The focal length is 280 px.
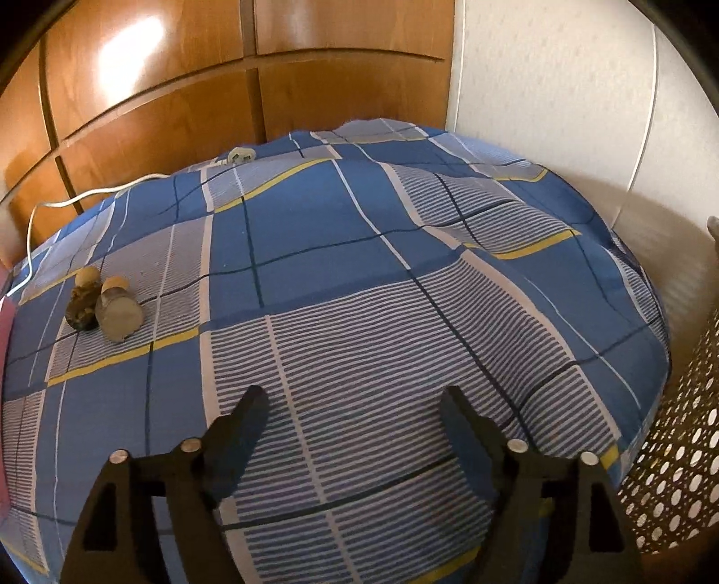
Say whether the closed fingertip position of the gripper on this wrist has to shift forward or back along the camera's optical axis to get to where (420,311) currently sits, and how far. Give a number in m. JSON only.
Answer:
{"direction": "forward", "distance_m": 0.025}

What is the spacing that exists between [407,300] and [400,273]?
0.95 inches

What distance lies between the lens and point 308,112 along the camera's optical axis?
0.39 m

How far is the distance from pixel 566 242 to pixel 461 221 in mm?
98

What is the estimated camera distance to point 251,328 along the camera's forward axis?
0.15 meters

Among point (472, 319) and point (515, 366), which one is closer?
point (515, 366)

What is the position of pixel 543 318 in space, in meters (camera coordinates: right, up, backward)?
(0.097, -0.002, -0.117)

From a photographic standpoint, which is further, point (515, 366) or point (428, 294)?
point (428, 294)

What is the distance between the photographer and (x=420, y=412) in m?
0.11

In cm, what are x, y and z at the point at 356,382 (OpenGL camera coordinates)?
(0.1, -3.2, -12.5)

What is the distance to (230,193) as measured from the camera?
0.805 feet

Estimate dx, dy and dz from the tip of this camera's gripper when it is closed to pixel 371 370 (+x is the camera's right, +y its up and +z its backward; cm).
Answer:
(0.8, 0.9, 0.0)

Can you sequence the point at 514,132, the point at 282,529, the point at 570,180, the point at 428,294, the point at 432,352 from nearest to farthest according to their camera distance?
the point at 282,529
the point at 432,352
the point at 428,294
the point at 570,180
the point at 514,132

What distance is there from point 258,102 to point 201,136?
111mm

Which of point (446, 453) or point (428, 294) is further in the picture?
point (428, 294)

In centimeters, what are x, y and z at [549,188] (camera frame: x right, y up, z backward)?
(27.6, 17.6, -28.6)

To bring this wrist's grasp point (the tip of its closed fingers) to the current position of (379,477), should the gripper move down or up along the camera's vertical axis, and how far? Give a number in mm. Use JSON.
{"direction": "down", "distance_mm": 27}

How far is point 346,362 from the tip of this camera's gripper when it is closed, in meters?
0.01

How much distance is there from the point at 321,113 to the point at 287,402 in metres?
0.48

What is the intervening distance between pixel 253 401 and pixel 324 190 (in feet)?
0.65

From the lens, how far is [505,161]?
0.34m

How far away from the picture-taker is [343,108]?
40.0 centimetres

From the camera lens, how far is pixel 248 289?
167mm

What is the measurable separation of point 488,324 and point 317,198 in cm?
17.7

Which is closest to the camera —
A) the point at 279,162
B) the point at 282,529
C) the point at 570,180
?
the point at 282,529

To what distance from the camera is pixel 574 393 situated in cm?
8.5

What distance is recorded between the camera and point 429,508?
8.3 centimetres
